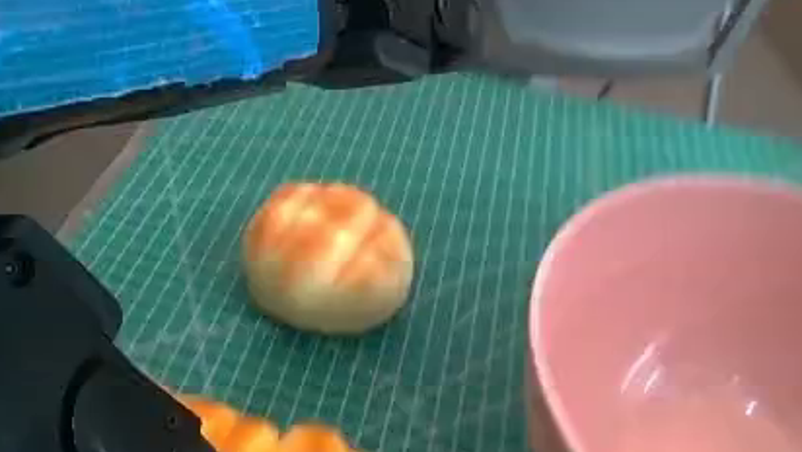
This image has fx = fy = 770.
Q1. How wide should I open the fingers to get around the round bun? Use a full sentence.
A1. The breadth of the round bun is about 7.7 cm.

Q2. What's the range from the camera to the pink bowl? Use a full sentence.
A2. Along the camera's viewing axis, the pink bowl is 32.0 cm out.

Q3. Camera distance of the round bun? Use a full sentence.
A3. As far as I can tell, the round bun is 32.5 cm from the camera.

